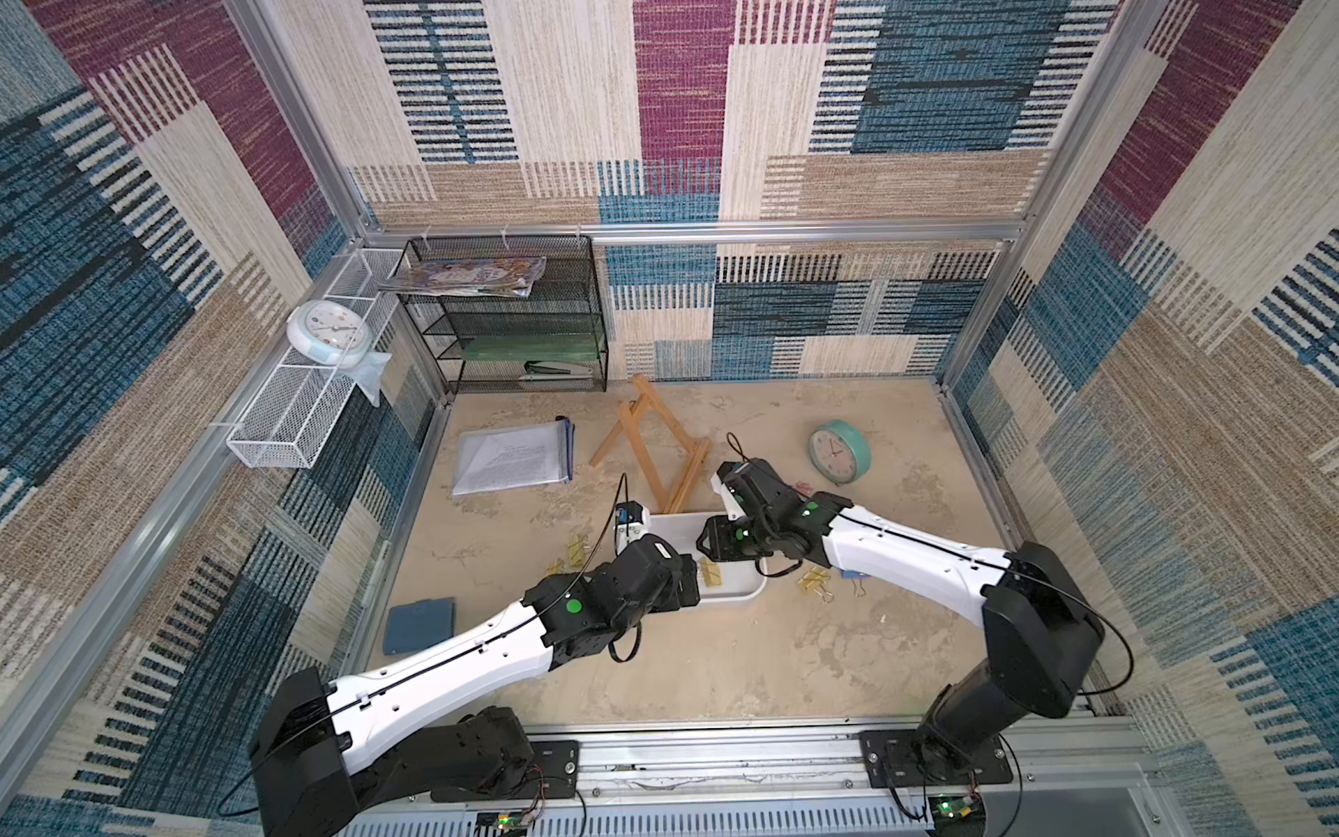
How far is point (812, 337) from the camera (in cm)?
117.9
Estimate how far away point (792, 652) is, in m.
0.852
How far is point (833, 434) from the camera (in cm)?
97.8
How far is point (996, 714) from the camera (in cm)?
54.5
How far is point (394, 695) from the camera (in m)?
0.438
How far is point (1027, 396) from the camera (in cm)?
99.4
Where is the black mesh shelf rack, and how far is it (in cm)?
(480, 342), 111.6 cm
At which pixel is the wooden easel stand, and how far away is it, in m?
(629, 412), 0.874 m
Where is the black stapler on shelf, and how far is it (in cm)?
(535, 370), 113.1 cm
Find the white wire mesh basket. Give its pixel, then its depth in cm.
(336, 333), 76.8 cm
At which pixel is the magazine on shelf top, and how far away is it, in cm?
(505, 276), 88.5 cm
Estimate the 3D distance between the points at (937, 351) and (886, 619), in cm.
64.9
